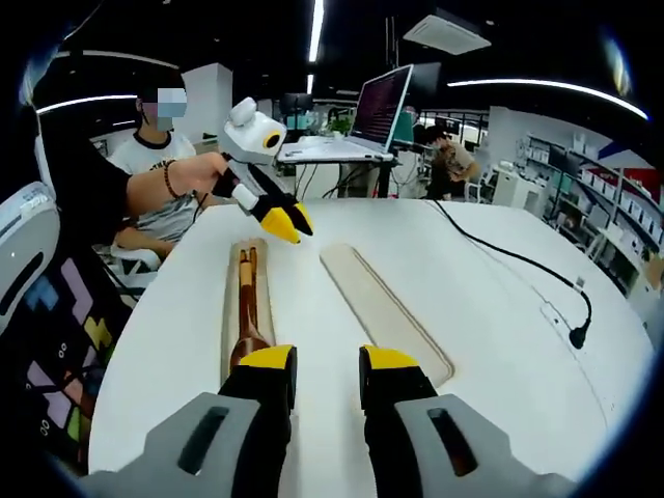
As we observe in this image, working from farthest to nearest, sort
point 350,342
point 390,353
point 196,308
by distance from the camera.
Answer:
1. point 196,308
2. point 350,342
3. point 390,353

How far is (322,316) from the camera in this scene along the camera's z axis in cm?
22.2

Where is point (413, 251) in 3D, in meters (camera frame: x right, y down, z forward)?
(0.136, 0.005, 0.340)

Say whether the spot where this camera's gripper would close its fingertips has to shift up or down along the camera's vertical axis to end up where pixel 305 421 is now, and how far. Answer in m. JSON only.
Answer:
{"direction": "down", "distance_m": 0.075}

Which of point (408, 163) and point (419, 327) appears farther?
point (408, 163)

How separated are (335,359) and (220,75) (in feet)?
16.396

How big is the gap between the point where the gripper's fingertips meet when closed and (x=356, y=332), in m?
0.084

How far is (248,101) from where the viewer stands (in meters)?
0.218

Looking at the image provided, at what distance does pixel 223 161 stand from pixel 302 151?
29.0 centimetres

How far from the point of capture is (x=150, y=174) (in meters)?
0.272

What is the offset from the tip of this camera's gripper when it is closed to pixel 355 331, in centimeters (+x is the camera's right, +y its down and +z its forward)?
(1.4, 2.7, 7.9)

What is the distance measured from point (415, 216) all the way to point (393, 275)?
241 mm

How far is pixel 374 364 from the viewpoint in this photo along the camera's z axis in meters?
0.086

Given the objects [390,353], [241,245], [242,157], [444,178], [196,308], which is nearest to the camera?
[390,353]

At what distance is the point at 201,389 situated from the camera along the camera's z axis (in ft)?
0.443

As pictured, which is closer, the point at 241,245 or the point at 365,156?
the point at 241,245

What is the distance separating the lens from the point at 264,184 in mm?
279

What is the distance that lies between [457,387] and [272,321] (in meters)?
0.194

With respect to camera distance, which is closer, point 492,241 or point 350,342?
point 350,342

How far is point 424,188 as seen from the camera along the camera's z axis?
198.4 centimetres

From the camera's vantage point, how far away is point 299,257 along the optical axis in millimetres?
314

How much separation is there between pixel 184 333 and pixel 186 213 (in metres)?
0.592

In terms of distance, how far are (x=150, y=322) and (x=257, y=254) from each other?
7.23 inches

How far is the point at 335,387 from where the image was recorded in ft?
0.505

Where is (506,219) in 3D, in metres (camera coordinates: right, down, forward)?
(0.562, -0.092, 0.524)

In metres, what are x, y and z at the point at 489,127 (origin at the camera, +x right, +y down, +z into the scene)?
(3.709, -2.827, 3.497)

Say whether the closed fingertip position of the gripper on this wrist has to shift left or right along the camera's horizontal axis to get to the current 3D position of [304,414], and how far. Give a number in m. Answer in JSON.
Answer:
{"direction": "left", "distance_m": 0.031}
